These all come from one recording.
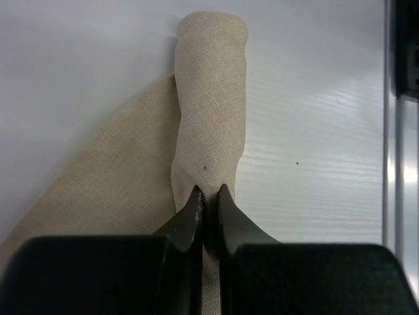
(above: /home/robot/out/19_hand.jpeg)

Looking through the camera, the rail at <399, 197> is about 23 cm away.
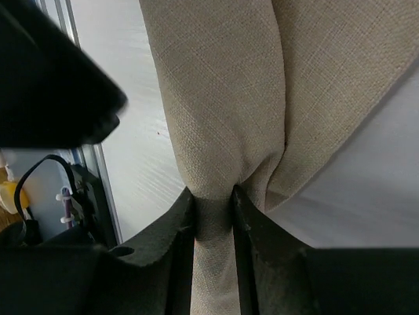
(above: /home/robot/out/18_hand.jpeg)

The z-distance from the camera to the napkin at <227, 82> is 11 cm.
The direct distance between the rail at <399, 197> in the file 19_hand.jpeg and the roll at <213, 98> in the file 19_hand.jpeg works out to 20 cm.
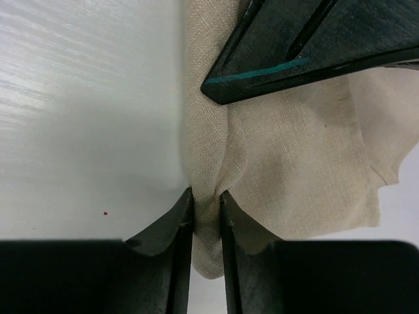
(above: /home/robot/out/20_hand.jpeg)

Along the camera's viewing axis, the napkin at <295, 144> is 17 cm out.
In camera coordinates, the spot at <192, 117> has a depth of 12 cm.
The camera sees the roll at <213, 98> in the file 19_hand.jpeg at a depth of 15 cm.
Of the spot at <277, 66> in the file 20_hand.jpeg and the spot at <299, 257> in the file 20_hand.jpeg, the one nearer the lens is the spot at <299, 257> in the file 20_hand.jpeg.
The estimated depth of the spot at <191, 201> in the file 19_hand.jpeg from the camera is 12 cm.
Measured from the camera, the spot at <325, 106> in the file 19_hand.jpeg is 22 cm away.
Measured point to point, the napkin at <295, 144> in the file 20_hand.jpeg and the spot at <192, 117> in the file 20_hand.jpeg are 8 cm apart.
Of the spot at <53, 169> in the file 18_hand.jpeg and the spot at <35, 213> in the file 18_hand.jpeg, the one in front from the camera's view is the spot at <53, 169> in the file 18_hand.jpeg.
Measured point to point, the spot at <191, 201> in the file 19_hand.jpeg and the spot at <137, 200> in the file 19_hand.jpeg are 6 cm apart.
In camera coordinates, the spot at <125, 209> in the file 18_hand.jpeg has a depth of 29 cm.
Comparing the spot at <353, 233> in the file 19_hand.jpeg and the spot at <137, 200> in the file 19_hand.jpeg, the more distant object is the spot at <353, 233> in the file 19_hand.jpeg.
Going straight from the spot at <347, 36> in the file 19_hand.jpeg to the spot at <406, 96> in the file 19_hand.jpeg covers 8 cm.
